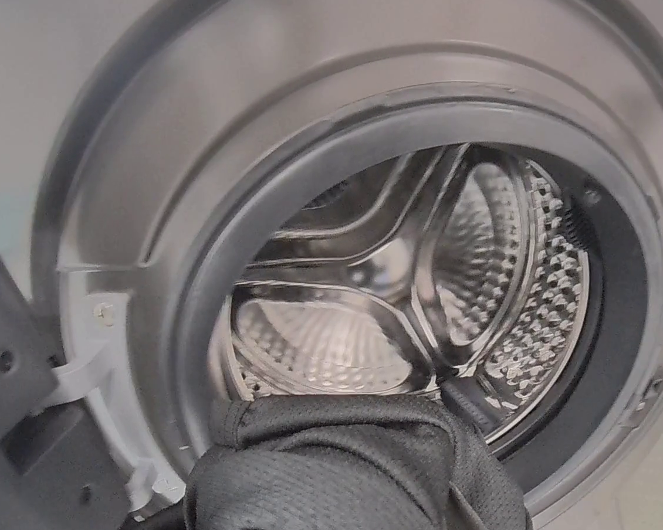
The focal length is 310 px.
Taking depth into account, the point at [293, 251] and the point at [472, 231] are 26.1 centimetres apart.
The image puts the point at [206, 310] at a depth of 12.1 centimetres.
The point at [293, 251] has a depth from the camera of 42.0 centimetres.
